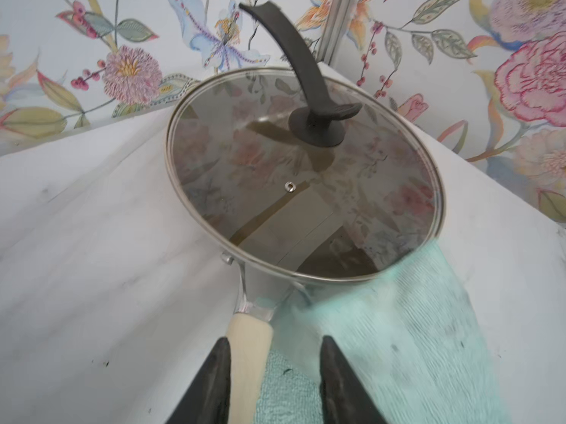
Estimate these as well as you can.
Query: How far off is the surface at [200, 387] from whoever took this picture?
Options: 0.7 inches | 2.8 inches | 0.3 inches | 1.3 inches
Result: 2.8 inches
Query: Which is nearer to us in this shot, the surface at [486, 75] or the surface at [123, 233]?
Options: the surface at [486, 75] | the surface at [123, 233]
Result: the surface at [123, 233]
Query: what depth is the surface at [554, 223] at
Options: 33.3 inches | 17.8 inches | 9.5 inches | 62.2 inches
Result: 17.8 inches
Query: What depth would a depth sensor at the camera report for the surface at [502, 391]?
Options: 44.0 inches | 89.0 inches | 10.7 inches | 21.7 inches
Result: 10.7 inches
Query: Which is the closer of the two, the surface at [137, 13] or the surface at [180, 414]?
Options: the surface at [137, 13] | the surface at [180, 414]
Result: the surface at [180, 414]
